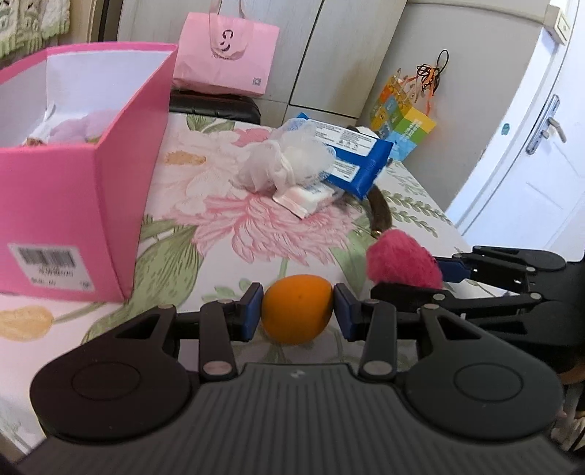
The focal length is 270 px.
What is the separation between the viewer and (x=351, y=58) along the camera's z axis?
93.7cm

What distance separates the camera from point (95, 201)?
0.283 ft

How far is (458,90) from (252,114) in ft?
2.146

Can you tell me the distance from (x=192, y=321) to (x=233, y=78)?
0.833 m

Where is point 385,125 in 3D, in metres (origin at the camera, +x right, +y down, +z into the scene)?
(0.293, -0.327, 0.815)

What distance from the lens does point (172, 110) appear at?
70.0 cm

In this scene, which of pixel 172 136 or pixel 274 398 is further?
pixel 172 136

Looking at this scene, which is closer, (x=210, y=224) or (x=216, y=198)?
(x=210, y=224)

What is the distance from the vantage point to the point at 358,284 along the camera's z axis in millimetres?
222

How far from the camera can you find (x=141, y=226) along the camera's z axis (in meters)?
0.192

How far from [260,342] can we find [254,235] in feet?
0.311

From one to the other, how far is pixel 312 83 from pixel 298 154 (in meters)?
0.898

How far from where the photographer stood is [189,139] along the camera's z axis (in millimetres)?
311

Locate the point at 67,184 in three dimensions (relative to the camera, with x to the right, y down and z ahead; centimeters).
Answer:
(-8.7, -1.6, 7.6)

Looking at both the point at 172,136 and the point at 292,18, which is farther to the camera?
the point at 292,18

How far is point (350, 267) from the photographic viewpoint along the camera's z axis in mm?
235

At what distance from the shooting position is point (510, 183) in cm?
64.9

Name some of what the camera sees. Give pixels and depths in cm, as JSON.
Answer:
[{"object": "orange ball", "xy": [297, 314], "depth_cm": 13.4}, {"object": "pink box", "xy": [73, 204], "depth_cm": 8.3}]
